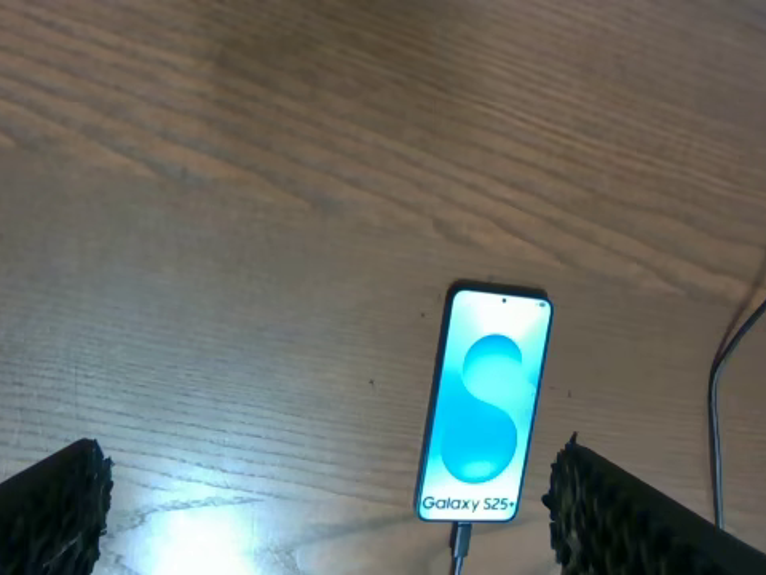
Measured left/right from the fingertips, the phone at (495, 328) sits 10 centimetres right.
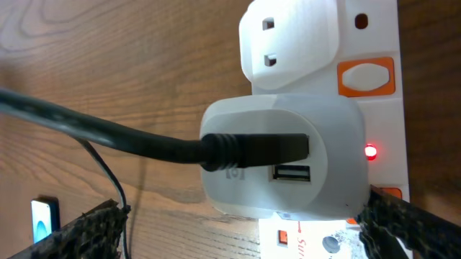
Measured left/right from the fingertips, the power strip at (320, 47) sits 4 centimetres right.
